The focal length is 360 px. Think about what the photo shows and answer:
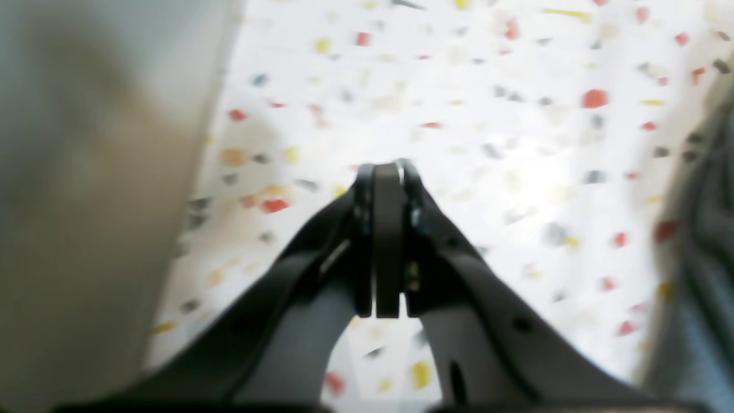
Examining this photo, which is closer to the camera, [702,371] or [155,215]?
[702,371]

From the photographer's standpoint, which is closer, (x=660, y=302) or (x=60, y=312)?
(x=660, y=302)

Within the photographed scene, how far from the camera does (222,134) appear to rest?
0.727ft

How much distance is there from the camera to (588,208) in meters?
0.19

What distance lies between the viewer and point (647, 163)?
0.605ft

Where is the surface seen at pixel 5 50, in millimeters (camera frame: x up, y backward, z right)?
(112, -263, -258)

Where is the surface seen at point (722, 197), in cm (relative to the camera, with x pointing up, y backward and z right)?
(0.4, -16.6, 17.5)

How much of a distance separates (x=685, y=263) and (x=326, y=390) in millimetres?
199

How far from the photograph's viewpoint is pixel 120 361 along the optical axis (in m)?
0.21

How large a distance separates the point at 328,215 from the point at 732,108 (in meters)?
0.22

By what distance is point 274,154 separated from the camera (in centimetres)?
21.5

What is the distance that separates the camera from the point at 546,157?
194 mm

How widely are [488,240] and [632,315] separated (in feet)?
0.27

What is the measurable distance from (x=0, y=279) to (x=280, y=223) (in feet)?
0.63

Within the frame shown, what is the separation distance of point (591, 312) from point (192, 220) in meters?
0.23

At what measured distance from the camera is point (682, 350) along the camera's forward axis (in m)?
0.17

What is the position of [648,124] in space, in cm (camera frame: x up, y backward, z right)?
(4.5, -18.7, 15.4)

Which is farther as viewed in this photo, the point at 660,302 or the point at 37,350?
the point at 37,350

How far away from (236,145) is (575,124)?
0.643ft

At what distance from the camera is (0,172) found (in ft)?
0.81

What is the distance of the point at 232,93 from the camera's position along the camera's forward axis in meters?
0.23
